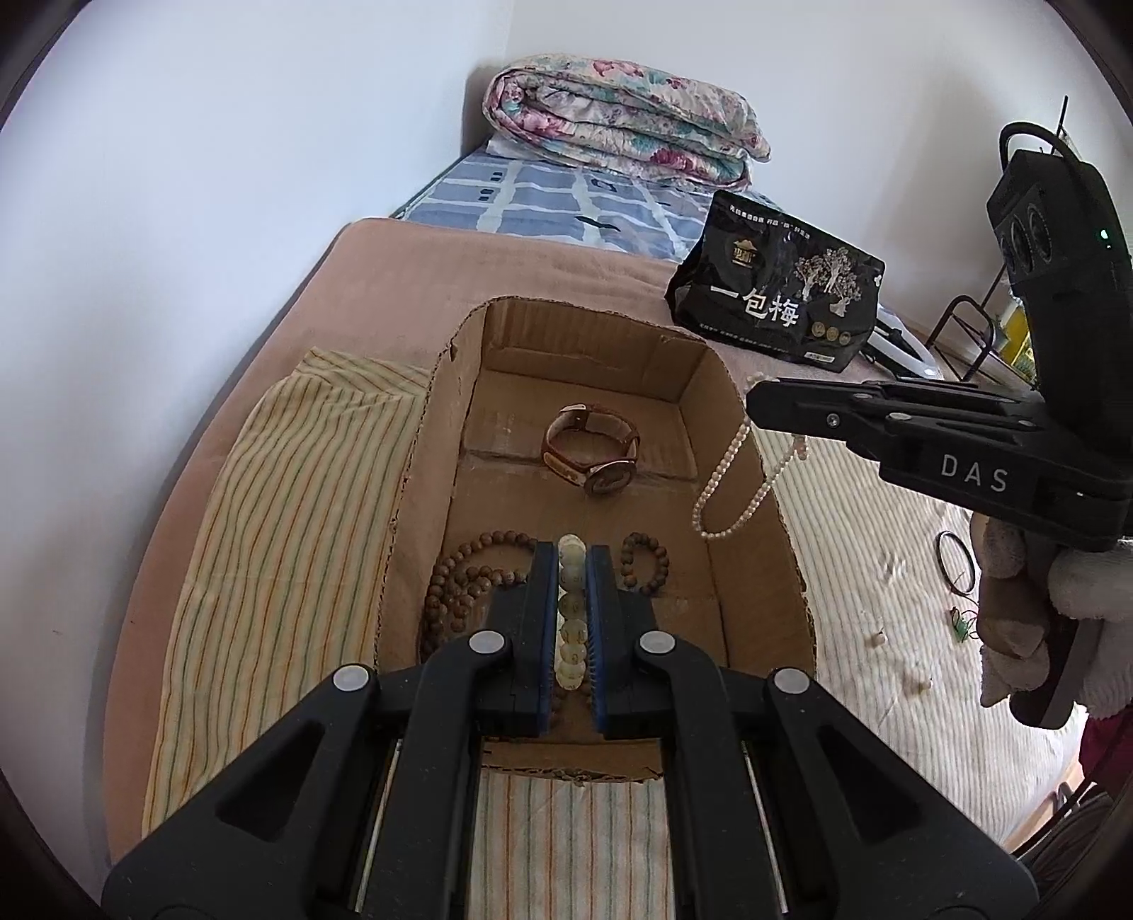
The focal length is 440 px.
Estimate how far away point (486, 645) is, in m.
0.08
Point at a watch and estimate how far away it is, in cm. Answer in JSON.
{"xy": [603, 477], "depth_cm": 24.5}
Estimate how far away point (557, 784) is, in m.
0.15
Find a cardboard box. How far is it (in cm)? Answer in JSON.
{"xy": [517, 362], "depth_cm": 30.7}
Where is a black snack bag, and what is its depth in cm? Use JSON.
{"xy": [769, 282], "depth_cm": 38.5}
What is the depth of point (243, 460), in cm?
21.8
